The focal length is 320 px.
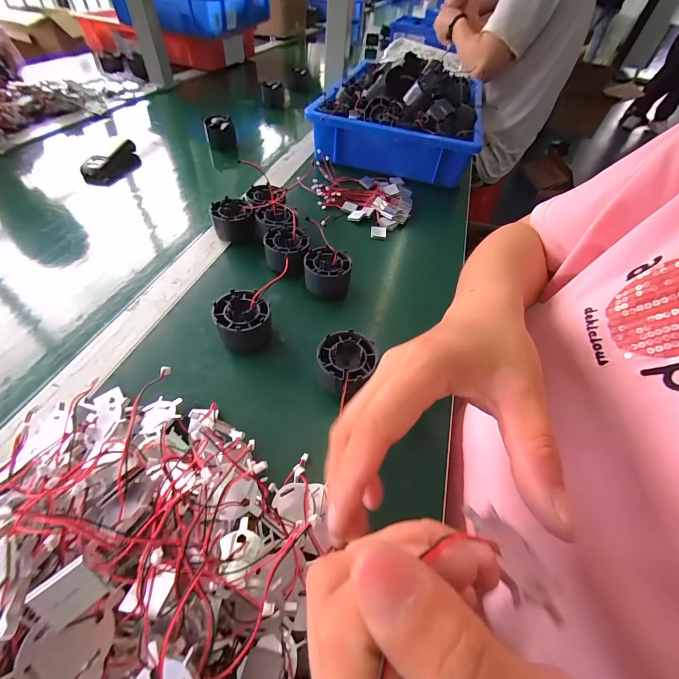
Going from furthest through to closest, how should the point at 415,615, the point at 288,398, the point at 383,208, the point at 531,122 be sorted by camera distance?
the point at 531,122
the point at 383,208
the point at 288,398
the point at 415,615

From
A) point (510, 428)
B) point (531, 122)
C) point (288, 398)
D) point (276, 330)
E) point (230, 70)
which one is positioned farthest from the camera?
point (531, 122)

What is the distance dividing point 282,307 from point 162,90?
0.767 meters

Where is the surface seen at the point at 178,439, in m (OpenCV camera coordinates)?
(-0.124, 0.077, 0.247)

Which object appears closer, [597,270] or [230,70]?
[597,270]

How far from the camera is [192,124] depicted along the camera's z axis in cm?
82.8

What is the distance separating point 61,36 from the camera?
1.809m

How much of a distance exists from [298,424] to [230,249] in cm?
25.1

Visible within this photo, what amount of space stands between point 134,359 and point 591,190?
0.426m

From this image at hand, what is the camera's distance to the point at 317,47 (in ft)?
4.886

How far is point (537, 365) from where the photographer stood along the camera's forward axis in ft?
0.485

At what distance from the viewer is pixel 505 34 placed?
844 millimetres

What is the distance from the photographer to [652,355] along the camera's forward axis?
0.165 meters

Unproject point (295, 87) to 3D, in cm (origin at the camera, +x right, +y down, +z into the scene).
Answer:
(-12.6, -72.2, 92.0)

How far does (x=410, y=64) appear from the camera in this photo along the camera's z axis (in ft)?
2.004

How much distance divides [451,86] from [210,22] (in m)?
0.616

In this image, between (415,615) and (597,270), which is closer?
(415,615)

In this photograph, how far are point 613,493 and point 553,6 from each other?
1.238 m

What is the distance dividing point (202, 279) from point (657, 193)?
395mm

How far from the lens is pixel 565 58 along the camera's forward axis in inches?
36.65

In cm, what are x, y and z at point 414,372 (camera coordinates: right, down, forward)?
(3.2, 1.4, 13.9)

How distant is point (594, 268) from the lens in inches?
8.69

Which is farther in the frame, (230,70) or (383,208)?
(230,70)
